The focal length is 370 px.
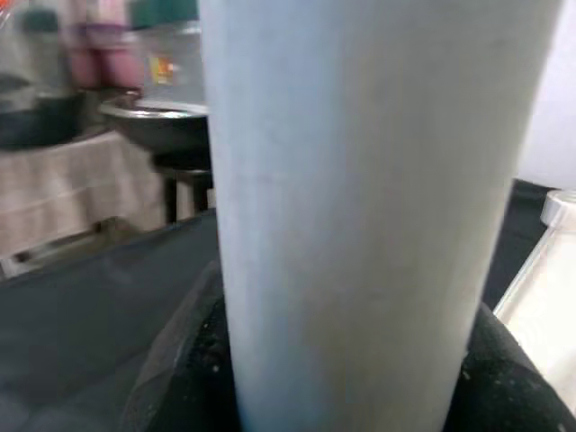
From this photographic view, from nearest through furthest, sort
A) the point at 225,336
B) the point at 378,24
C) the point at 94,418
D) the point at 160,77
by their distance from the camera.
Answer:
the point at 378,24
the point at 225,336
the point at 94,418
the point at 160,77

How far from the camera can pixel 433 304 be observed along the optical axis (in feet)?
0.191

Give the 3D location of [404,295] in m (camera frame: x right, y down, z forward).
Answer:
(0.017, 0.013, 0.056)

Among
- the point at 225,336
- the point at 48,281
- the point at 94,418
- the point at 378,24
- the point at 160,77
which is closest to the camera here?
the point at 378,24

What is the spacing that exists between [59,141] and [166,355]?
872 mm

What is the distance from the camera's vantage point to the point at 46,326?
0.264 m

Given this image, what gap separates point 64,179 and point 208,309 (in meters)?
0.859

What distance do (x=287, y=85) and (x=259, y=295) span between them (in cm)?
3.2

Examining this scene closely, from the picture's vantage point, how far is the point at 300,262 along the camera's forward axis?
5.4 centimetres

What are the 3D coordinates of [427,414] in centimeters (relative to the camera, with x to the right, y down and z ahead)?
(2.3, 3.5, 6.2)

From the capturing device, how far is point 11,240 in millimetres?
732

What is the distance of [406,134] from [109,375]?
0.802ft

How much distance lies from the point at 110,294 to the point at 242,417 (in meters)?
0.275

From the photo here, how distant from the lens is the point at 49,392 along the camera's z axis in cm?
21.3

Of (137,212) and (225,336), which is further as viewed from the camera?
(137,212)

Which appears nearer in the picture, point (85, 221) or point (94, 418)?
point (94, 418)

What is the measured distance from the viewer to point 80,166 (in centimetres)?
79.2

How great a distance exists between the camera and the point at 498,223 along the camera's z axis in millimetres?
60

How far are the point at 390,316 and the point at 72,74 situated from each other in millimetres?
925

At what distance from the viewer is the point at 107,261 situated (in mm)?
341

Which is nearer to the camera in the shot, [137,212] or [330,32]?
[330,32]

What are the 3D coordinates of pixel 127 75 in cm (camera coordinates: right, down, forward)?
(-37.6, -31.6, 82.4)

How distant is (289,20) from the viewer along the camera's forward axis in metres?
0.043
